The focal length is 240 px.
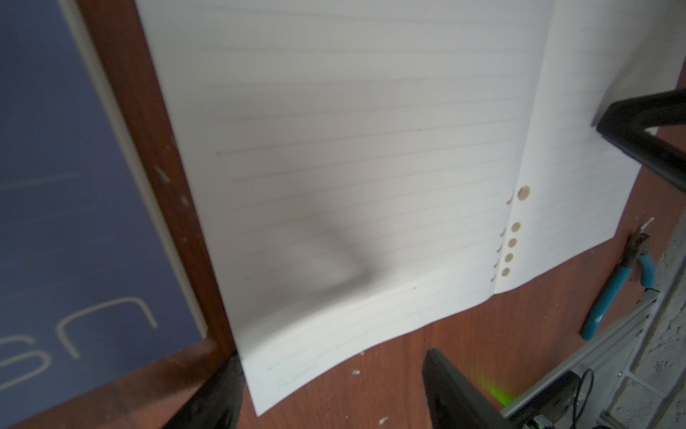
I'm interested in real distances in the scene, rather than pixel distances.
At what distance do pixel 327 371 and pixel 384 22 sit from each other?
138 mm

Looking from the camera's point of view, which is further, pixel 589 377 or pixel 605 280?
pixel 589 377

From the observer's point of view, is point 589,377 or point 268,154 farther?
point 589,377

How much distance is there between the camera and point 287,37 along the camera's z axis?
67 mm

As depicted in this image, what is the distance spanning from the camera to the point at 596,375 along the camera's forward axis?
327mm

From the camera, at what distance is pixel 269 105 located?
7.1 cm

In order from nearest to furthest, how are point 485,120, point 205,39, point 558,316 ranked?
1. point 205,39
2. point 485,120
3. point 558,316

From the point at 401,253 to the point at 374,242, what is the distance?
1.7cm

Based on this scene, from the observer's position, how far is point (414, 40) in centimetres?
8.1

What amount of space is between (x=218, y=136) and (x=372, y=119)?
0.050m

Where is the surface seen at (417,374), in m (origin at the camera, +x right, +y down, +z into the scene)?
(0.051, 0.094, 0.155)

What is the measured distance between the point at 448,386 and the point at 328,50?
102 millimetres

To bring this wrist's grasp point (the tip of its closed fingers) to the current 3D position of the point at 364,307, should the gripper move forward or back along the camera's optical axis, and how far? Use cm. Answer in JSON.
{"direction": "forward", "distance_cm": 2.0}

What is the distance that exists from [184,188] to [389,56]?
7.6 centimetres

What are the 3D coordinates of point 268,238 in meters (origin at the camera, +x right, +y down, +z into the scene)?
(-0.025, 0.007, 0.085)

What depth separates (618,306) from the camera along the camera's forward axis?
283 millimetres

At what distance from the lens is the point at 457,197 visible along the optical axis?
11.5 centimetres

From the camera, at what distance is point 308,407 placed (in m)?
0.122

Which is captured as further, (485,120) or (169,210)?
(485,120)

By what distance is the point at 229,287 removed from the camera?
85 mm

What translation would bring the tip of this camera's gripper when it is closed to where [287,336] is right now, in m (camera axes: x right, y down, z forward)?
(-0.022, -0.003, 0.007)

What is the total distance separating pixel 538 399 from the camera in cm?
25.7

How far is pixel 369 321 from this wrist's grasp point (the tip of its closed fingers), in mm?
29

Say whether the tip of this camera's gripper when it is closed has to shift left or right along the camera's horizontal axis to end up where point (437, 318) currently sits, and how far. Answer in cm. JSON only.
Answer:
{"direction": "right", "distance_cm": 5.9}

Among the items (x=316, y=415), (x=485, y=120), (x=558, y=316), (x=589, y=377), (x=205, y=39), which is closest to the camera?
(x=205, y=39)

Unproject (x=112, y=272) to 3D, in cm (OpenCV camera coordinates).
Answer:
(-6.5, 1.4, 6.8)

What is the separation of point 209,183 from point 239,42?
0.037 metres
